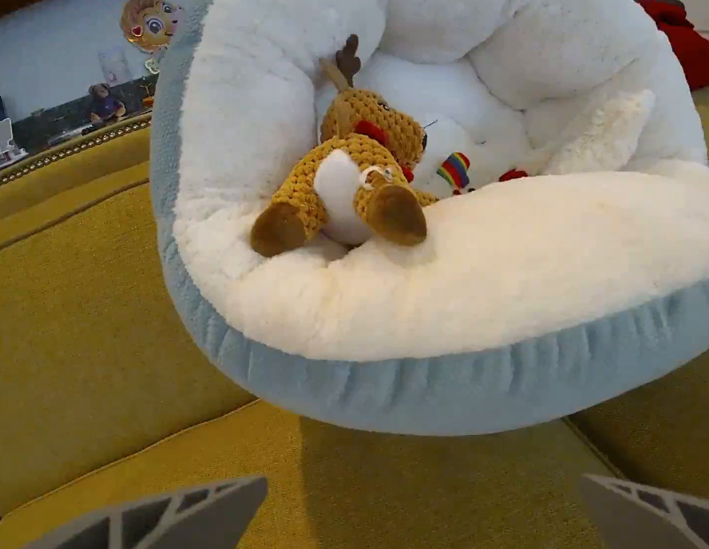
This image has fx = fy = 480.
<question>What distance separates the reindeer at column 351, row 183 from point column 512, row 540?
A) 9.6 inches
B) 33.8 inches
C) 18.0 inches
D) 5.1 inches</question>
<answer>A) 9.6 inches</answer>
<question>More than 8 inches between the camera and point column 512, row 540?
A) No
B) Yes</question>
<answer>B) Yes</answer>
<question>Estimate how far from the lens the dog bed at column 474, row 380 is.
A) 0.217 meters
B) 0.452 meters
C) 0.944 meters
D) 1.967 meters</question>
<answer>A) 0.217 meters</answer>
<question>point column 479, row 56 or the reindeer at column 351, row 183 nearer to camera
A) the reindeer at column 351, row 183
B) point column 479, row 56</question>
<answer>A) the reindeer at column 351, row 183</answer>
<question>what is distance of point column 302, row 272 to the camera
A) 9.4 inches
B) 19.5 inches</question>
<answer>A) 9.4 inches</answer>
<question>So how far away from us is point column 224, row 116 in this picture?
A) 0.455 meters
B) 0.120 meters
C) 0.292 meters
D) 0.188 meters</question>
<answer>C) 0.292 meters</answer>
